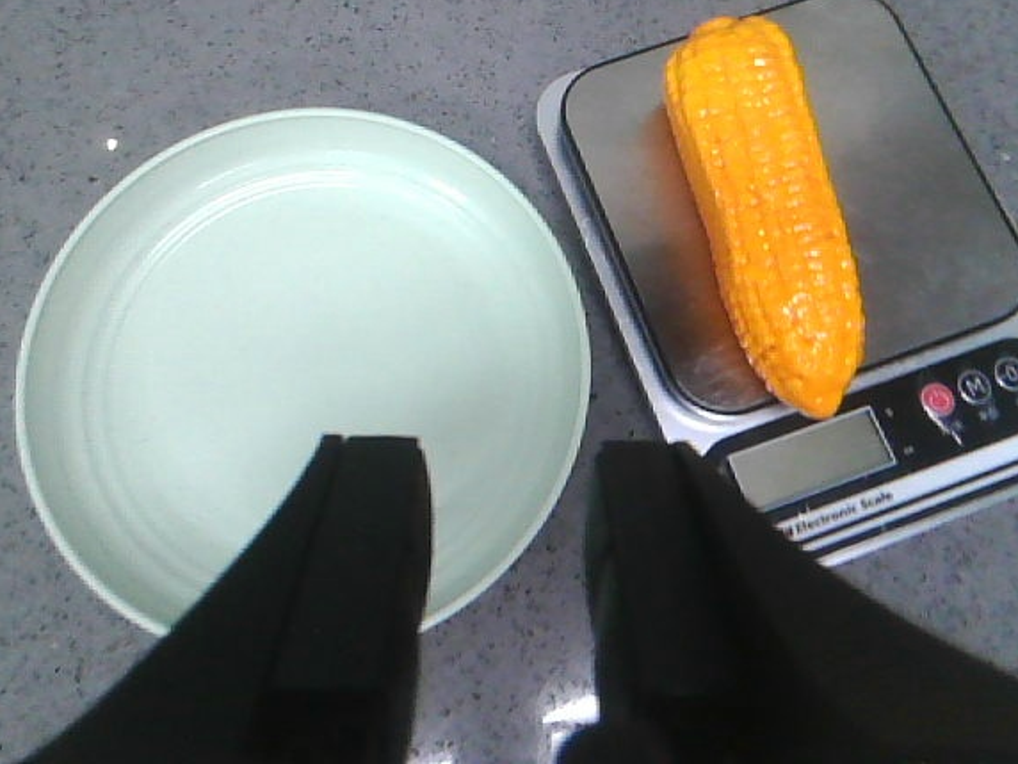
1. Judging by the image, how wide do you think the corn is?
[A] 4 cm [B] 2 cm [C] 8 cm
[A]
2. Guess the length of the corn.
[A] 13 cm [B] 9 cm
[A]
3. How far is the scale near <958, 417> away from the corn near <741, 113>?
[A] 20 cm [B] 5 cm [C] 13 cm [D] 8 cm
[C]
